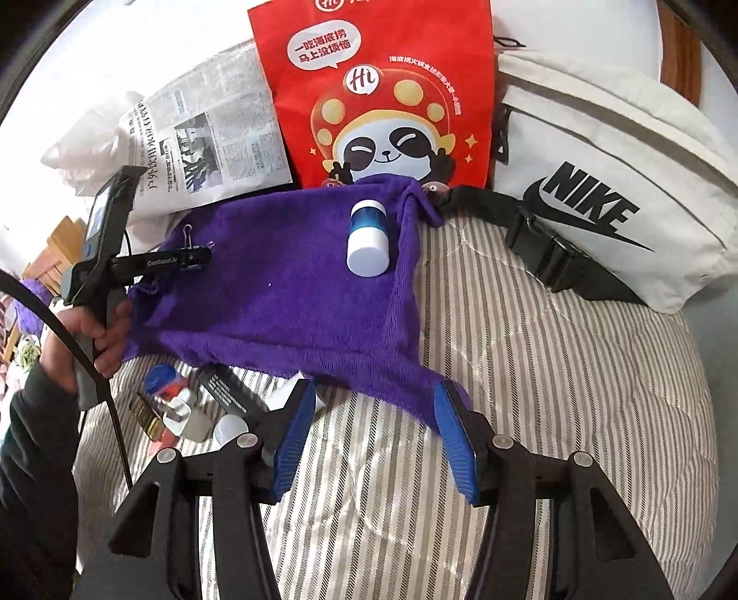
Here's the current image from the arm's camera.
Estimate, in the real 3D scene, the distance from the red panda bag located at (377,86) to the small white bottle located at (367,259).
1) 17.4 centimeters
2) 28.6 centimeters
1
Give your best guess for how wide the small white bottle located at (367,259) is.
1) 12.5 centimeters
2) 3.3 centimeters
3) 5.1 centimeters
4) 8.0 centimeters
2
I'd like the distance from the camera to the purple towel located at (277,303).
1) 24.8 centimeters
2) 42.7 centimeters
1
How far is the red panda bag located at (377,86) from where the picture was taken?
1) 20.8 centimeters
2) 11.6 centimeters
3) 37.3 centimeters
1
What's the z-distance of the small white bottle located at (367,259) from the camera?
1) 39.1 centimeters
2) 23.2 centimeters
2
